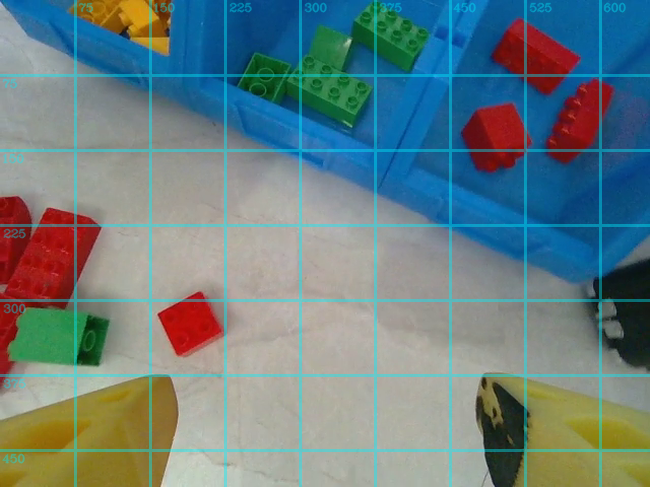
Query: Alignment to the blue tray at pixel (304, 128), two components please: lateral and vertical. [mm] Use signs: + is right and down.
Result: -13, -24
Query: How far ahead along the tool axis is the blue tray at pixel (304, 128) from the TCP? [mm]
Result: 209
